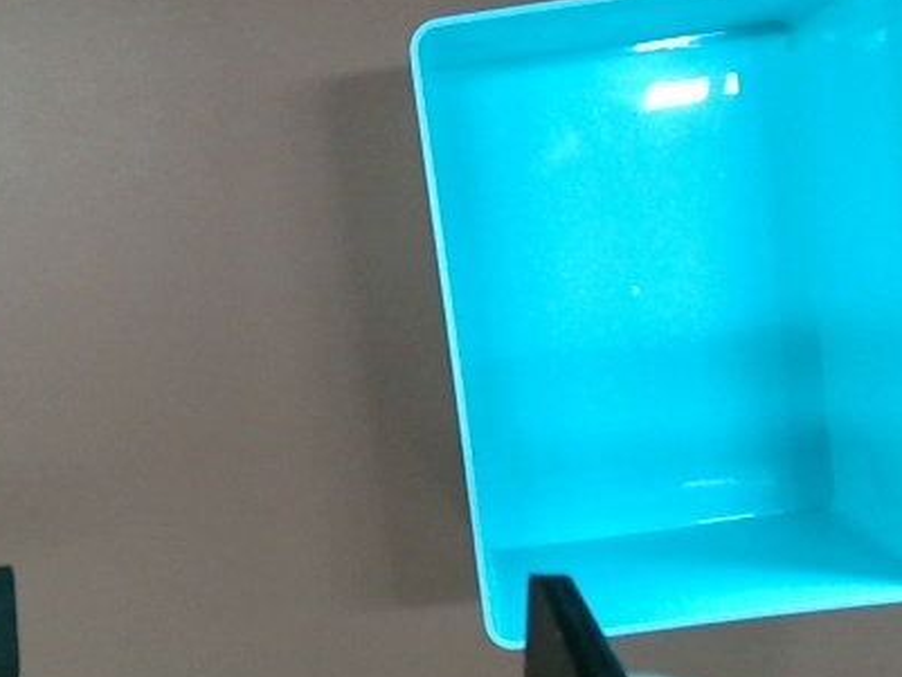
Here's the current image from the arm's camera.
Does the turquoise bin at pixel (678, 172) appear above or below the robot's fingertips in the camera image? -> above
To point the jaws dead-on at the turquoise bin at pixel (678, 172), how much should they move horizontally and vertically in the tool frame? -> 220 mm to the right, then 80 mm up
